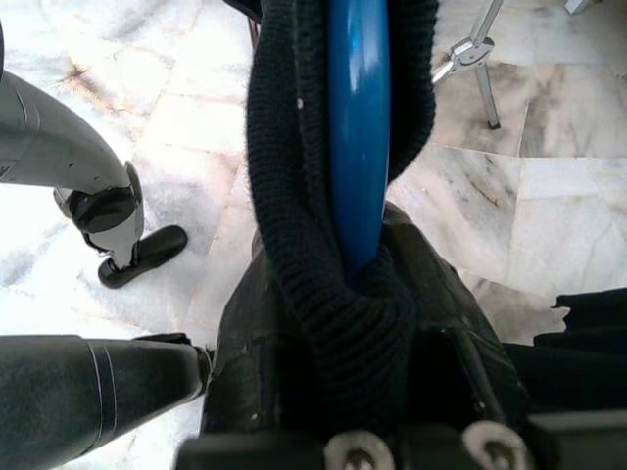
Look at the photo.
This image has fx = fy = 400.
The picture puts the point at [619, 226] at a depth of 99.7 cm.
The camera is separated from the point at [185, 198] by 90.3 cm.
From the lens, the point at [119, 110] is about 96.3 cm away.
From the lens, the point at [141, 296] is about 82.1 cm away.
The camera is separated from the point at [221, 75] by 102.4 cm.
